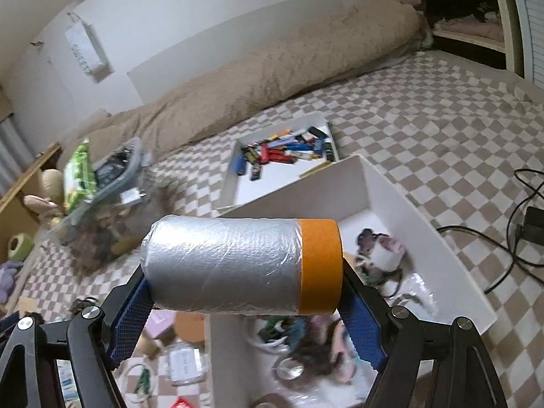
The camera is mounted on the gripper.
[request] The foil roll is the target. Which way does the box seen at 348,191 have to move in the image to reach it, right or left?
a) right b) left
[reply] b)
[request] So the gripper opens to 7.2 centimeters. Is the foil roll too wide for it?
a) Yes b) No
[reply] b)
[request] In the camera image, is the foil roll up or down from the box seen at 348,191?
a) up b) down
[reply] b)
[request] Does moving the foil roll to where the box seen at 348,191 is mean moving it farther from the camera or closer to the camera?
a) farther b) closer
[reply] a)
